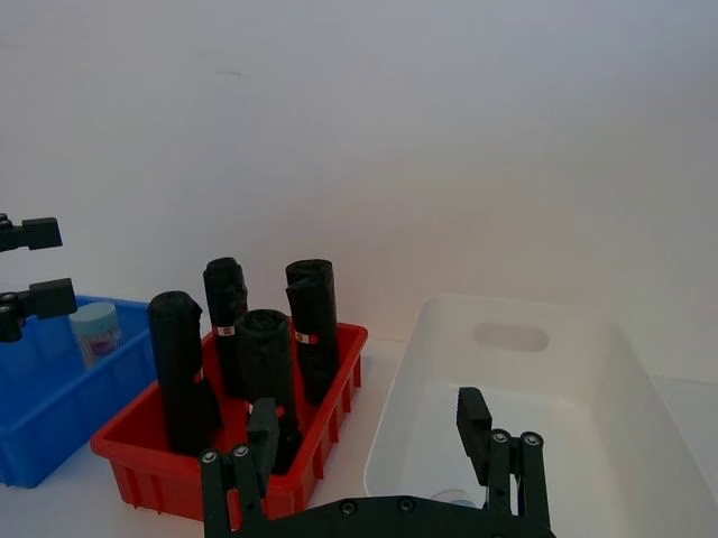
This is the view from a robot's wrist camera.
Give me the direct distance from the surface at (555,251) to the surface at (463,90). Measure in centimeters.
approx 21.1 cm

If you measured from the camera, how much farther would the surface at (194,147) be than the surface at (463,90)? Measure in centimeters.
11.7 cm more distance.

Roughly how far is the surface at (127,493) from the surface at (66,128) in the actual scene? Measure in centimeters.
roughly 52.6 cm

